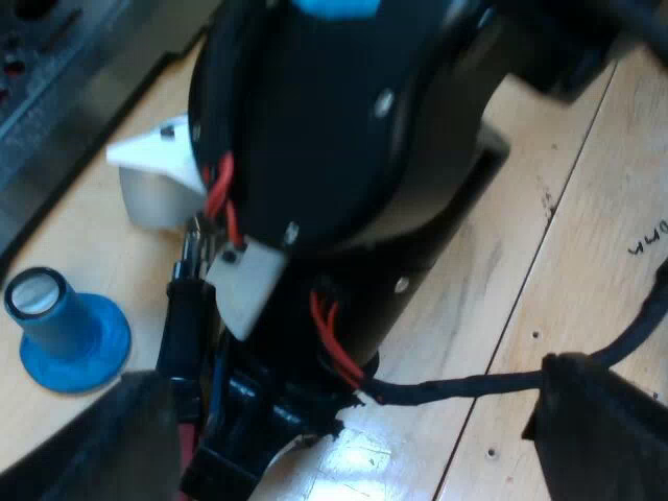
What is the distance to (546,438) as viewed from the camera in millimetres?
109

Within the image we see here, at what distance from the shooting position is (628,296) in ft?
1.19

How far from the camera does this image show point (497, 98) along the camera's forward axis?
0.42 m

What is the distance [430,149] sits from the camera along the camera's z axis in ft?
0.50

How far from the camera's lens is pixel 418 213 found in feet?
0.55

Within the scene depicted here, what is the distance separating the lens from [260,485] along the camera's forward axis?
0.30 m

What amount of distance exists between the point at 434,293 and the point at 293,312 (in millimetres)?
164

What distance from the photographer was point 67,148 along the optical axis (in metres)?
0.33

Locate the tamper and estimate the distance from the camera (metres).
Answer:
(65, 329), 0.272 metres

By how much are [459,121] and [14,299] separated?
198mm

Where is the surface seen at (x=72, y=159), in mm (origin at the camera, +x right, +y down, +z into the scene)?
(-143, -57, 338)

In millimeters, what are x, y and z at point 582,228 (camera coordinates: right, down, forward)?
(143, -23, 380)

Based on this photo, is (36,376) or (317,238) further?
(36,376)

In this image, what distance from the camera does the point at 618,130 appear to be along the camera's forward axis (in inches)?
16.32

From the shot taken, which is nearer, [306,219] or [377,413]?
[306,219]

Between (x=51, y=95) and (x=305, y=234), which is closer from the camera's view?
(x=305, y=234)

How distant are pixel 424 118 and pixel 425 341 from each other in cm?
21.1

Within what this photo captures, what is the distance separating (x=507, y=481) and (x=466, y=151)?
20.7 cm
